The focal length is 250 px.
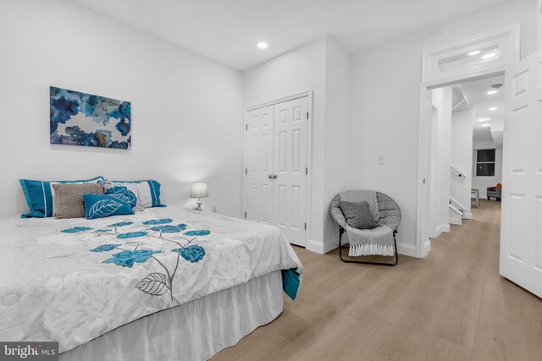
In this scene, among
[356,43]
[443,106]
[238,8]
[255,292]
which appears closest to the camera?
[255,292]

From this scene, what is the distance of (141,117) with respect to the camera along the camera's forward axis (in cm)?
326

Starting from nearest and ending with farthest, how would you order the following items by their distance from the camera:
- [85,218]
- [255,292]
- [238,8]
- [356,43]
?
[255,292]
[85,218]
[238,8]
[356,43]

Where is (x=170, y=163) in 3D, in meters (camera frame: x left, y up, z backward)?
(1.41, 0.24, -3.56)

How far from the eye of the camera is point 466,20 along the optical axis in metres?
2.85

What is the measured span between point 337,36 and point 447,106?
275 centimetres

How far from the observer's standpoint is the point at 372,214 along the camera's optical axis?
3.39 m

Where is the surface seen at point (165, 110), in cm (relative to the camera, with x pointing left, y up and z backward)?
(146, 97, -349)

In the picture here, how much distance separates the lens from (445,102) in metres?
4.59

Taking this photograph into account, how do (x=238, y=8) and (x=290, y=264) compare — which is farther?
(x=238, y=8)

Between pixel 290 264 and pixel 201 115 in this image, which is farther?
pixel 201 115

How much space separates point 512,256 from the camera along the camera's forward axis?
247cm

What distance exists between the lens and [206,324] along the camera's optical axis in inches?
57.7

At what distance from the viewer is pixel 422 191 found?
322cm

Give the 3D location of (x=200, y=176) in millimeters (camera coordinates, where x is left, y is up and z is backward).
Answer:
(1096, 66, -3924)

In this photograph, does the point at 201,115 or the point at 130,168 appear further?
the point at 201,115

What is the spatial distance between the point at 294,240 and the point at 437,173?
9.30 ft

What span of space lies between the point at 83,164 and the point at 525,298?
14.7ft

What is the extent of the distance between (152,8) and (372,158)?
3.33 m

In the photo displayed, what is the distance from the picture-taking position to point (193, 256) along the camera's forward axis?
1367mm

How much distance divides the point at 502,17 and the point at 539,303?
2767mm

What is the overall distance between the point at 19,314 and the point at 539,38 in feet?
13.2

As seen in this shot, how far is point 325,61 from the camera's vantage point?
3332mm
